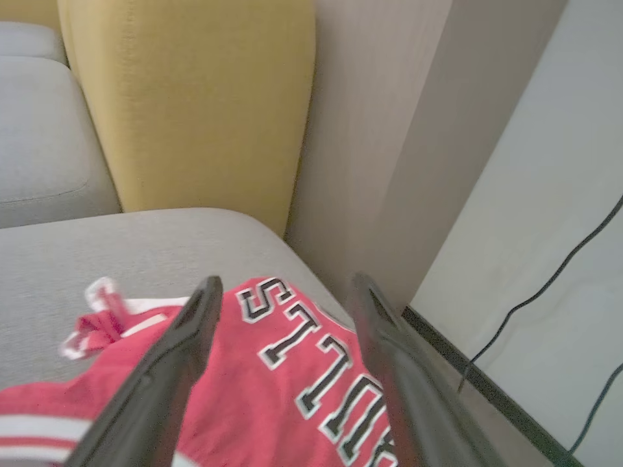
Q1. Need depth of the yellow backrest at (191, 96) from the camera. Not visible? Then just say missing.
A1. approximately 431 mm

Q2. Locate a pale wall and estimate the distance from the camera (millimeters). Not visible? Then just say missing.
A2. (579, 163), 591 mm

